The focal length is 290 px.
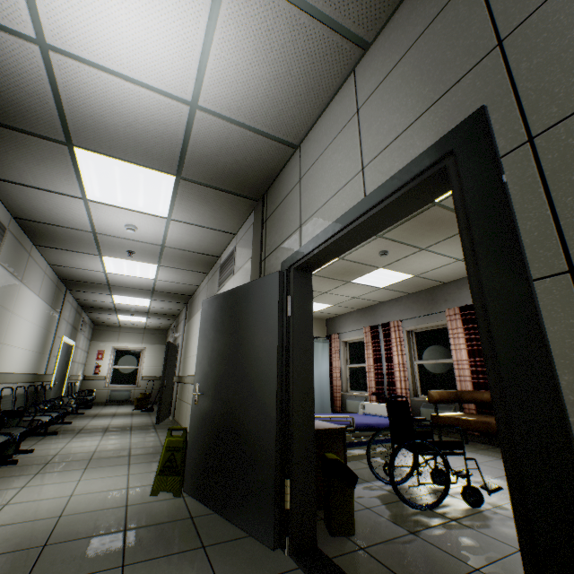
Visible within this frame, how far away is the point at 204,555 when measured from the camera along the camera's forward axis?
1927 millimetres

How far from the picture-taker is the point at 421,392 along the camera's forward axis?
6.95 meters

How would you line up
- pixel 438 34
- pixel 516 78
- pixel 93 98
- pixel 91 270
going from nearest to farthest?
pixel 516 78 → pixel 438 34 → pixel 93 98 → pixel 91 270

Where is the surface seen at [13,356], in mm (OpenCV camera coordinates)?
(-4672, 1189, 4910)

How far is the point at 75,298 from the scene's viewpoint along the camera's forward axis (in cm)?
829

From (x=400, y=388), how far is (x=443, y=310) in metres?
2.19

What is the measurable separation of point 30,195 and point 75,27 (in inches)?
101

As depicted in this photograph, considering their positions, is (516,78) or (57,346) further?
(57,346)

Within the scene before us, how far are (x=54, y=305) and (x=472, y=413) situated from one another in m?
9.19

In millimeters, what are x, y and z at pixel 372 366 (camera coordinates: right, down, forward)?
(2413, 2236, 8086)

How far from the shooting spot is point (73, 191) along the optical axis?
11.5 ft

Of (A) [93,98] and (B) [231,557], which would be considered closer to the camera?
(B) [231,557]

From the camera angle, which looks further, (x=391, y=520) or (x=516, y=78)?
(x=391, y=520)

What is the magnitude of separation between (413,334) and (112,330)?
12343 mm

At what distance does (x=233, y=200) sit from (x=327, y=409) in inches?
152

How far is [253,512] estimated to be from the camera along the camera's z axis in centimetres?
214

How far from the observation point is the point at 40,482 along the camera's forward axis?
323 centimetres

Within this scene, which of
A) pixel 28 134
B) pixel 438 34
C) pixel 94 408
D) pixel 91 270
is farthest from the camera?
pixel 94 408

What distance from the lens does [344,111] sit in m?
2.14

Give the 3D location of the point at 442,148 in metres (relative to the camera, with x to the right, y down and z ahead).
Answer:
(0.70, -0.62, 1.29)

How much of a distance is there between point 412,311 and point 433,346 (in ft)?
3.23

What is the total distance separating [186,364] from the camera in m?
7.21

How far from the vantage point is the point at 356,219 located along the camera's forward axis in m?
1.80
